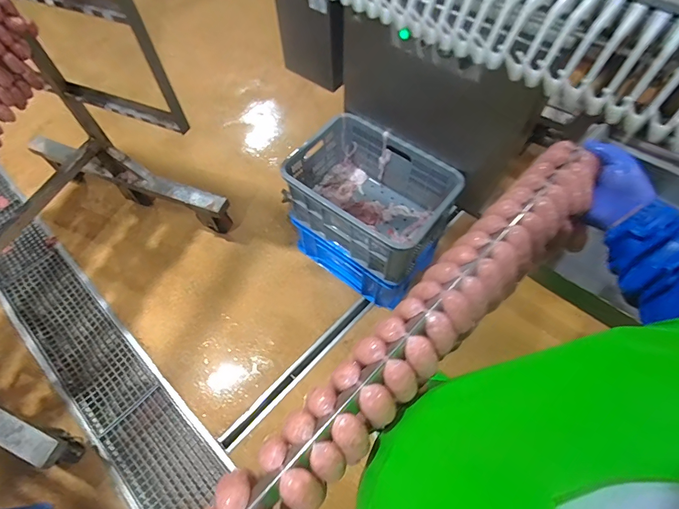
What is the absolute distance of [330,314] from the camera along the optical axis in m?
1.500

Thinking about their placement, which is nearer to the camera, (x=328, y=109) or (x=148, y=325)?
(x=148, y=325)

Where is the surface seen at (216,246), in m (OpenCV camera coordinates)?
(-0.545, -0.036, 1.666)

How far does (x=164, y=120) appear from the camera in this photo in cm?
117.5

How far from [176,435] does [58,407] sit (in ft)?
1.449

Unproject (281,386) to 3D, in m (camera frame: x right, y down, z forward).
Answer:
(-0.212, 0.484, 1.375)

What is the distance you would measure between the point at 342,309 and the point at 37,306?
1.238m

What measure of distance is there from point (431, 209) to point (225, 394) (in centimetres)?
100.3

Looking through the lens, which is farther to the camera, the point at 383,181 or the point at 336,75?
the point at 383,181

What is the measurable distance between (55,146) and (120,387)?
3.566 ft

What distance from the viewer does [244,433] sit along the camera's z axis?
1.297m

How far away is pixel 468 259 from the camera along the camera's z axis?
17.87 inches

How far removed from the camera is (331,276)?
1567mm

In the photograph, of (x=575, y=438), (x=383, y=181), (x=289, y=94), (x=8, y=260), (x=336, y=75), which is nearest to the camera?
(x=575, y=438)

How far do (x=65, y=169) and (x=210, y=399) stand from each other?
1002 millimetres

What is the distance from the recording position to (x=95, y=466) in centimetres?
124.2

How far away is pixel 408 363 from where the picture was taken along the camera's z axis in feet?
1.335

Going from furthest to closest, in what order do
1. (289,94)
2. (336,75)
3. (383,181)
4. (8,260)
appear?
1. (289,94)
2. (8,260)
3. (383,181)
4. (336,75)

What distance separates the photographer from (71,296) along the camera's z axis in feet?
5.118

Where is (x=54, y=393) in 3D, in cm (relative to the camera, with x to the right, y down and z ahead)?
(-103.9, 50.8, 137.0)

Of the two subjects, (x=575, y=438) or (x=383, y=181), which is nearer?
(x=575, y=438)

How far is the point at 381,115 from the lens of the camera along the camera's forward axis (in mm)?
1670

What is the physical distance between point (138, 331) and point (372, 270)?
0.946 meters
